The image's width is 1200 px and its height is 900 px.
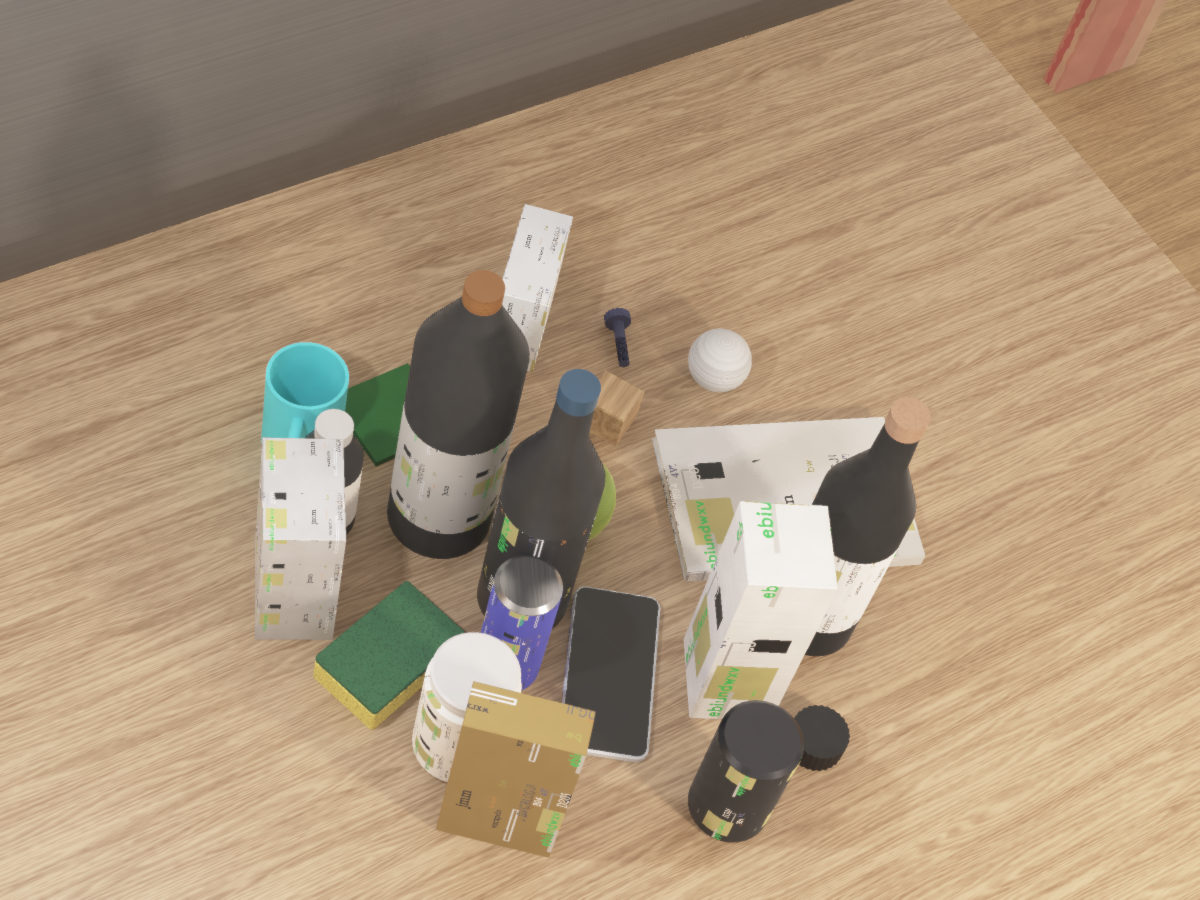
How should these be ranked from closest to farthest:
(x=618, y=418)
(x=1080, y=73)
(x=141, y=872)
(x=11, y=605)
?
(x=141, y=872) < (x=11, y=605) < (x=618, y=418) < (x=1080, y=73)

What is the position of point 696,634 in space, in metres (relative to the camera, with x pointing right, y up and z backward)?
(0.078, -0.149, -1.749)

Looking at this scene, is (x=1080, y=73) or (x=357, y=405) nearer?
(x=357, y=405)

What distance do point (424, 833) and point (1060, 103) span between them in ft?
6.553

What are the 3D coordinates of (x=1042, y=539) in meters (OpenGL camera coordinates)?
(0.391, -0.079, -1.918)

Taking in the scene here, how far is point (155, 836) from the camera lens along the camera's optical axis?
64.02 inches

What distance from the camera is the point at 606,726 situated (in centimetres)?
173.2

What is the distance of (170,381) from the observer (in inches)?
73.09

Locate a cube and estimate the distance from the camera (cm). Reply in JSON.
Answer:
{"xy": [615, 408], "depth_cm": 187.0}

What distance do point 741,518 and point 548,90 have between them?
0.733 meters

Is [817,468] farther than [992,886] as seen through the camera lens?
Yes

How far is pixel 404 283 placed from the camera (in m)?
1.958

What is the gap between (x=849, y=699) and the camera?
5.883 ft

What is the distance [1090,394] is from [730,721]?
593 mm

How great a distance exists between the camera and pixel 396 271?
1964 mm

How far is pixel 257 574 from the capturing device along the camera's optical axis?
1708 millimetres

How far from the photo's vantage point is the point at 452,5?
2.008 m

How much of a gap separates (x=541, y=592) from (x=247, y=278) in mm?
472

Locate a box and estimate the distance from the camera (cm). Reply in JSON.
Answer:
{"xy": [299, 538], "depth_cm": 161.2}
